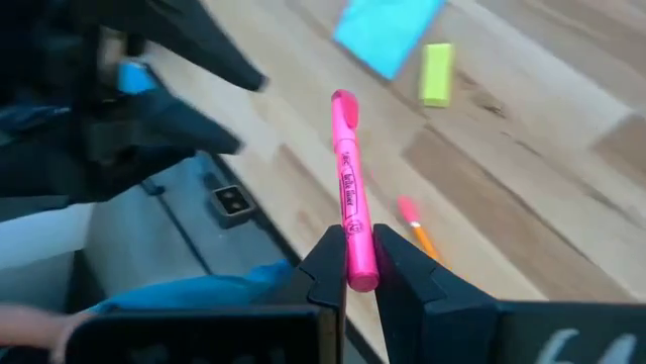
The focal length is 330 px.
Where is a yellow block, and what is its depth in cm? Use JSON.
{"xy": [438, 52], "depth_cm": 27.0}
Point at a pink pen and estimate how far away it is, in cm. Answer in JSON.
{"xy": [361, 262], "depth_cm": 9.1}
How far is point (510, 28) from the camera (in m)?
0.241
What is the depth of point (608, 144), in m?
0.220
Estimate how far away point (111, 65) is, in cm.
14.9
